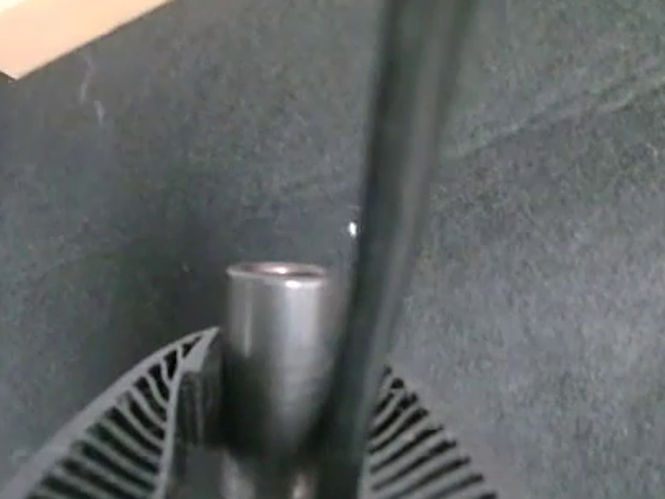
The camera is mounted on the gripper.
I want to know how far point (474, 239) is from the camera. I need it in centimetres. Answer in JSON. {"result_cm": 24.2}
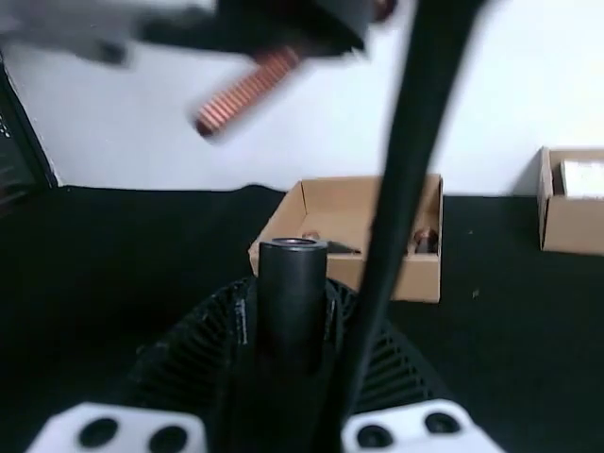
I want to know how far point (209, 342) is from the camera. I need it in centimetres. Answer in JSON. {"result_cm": 9.8}
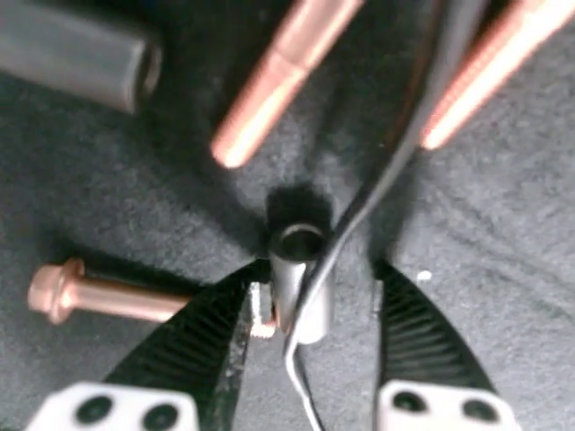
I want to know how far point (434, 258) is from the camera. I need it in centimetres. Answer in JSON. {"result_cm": 12.3}
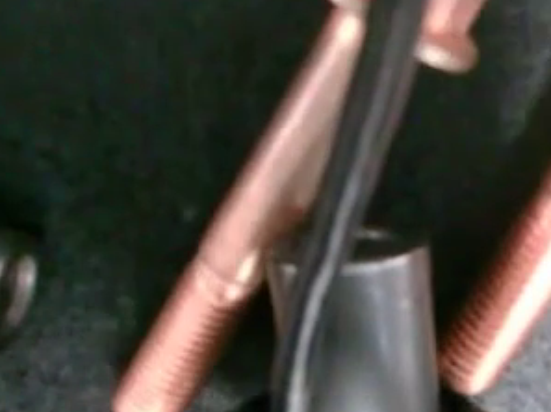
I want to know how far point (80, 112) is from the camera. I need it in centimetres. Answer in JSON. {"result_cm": 11.8}
